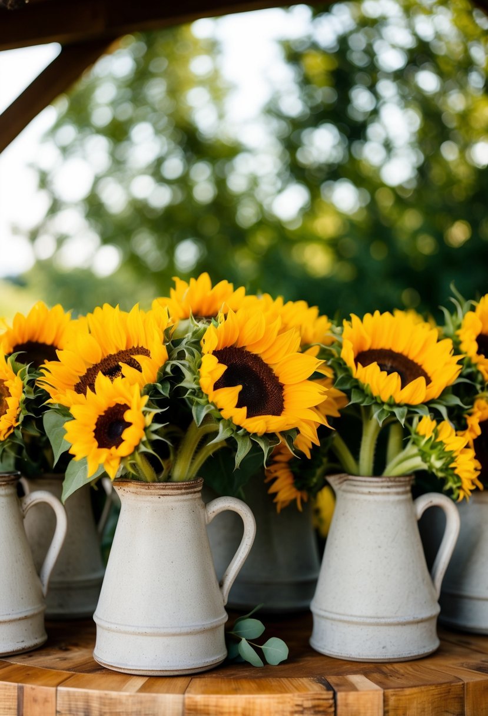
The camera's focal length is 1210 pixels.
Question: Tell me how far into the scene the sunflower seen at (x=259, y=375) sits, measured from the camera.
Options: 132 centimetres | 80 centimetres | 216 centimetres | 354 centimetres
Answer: 132 centimetres

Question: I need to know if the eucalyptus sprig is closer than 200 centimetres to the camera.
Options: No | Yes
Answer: Yes

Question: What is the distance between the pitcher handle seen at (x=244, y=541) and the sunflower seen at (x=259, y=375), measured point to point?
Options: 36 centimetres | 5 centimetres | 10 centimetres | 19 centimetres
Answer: 19 centimetres

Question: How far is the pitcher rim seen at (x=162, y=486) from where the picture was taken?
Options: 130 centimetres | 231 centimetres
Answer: 130 centimetres

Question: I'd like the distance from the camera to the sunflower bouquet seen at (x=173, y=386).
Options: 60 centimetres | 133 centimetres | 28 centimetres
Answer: 133 centimetres

